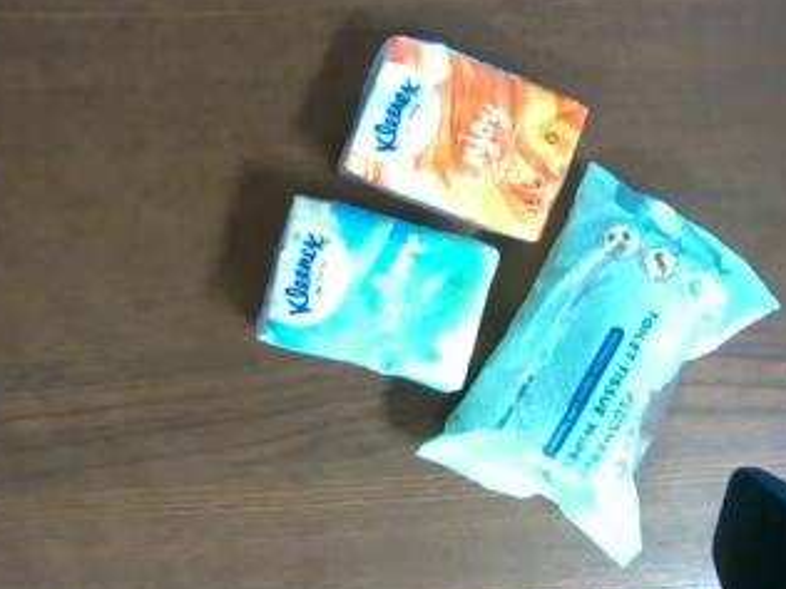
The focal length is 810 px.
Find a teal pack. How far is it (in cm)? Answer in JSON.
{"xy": [381, 282], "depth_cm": 27.3}
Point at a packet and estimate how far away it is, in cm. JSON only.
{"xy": [647, 294], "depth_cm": 27.2}
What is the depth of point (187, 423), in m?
0.30
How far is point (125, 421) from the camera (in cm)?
29.7
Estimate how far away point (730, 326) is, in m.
0.28
